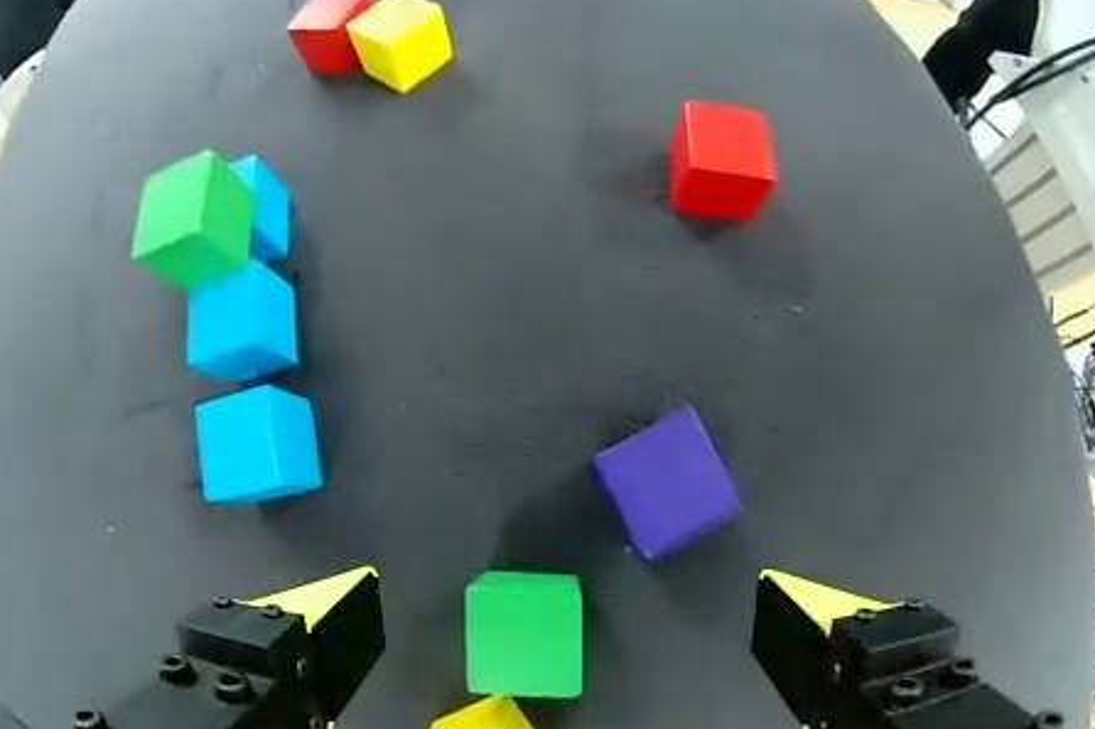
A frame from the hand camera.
<question>When you look at this picture and think about how far things are from the camera, which would you say is nearer, the purple cube located at x=671, y=487 or the yellow cube located at x=398, y=35? Reply in plain English.</question>
<answer>Between the yellow cube located at x=398, y=35 and the purple cube located at x=671, y=487, the nearer to the camera turns out to be the purple cube.</answer>
<question>Could a parallel gripper set to 59 mm close around the purple cube located at x=671, y=487?</question>
<answer>yep</answer>
